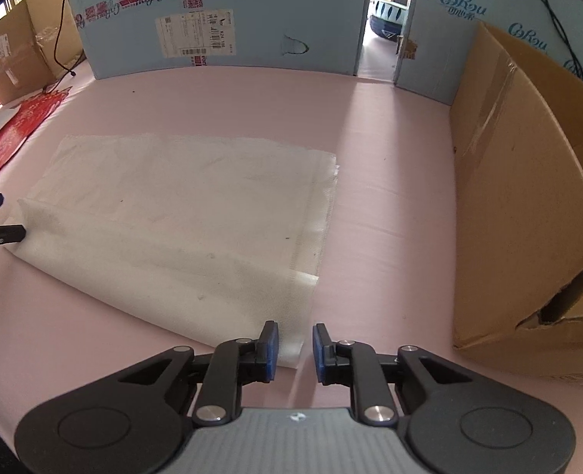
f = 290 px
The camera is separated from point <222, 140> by 0.272 m.
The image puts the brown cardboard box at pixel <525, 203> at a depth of 0.111 m.
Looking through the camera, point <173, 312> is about 0.182 m away.
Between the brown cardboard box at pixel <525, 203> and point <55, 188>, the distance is 0.421 m.
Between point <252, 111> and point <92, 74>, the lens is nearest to point <252, 111>.
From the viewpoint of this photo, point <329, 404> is 0.153 m away.
